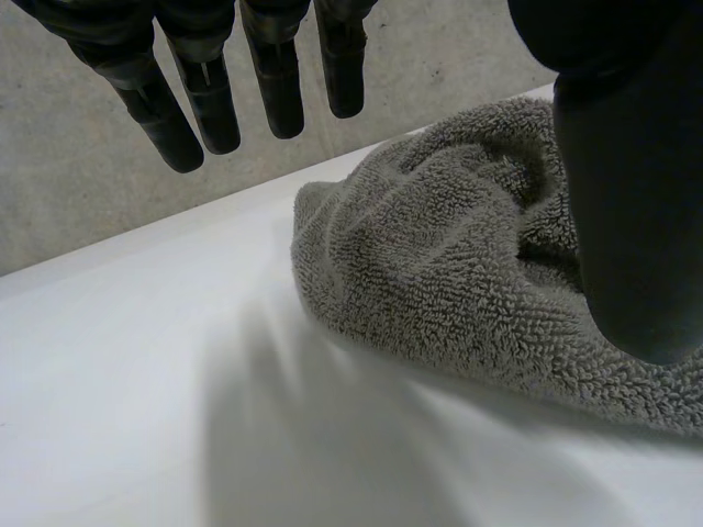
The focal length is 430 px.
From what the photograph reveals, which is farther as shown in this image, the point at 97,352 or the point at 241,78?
the point at 241,78

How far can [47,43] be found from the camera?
1.769 feet

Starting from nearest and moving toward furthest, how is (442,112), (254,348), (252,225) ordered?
(254,348) → (252,225) → (442,112)

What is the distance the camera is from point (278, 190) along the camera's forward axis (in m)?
0.593

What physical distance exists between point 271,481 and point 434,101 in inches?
27.10

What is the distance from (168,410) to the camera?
0.719 feet

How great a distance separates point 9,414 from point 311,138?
53.5 centimetres

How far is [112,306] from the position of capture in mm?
365

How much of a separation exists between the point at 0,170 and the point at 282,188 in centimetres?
37.2

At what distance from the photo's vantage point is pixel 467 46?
0.713 metres

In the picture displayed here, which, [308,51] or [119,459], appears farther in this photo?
[308,51]

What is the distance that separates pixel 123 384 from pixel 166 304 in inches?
3.80

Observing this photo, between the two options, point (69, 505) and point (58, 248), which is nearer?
point (69, 505)

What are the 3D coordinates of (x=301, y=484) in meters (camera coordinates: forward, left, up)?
(0.161, 0.019, -0.082)

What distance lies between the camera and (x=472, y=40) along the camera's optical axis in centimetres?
71.2

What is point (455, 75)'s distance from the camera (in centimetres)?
72.2

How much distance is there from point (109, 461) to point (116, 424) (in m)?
0.025

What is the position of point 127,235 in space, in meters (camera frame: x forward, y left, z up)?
(0.613, 0.321, 0.045)

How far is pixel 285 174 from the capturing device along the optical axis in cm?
68.4

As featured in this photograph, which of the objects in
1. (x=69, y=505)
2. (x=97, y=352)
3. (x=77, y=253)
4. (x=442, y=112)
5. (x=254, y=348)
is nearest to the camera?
(x=69, y=505)

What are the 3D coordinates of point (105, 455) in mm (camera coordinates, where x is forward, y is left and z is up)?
(203, 117, -89)

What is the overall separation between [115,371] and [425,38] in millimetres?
657

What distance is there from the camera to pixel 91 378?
0.266m
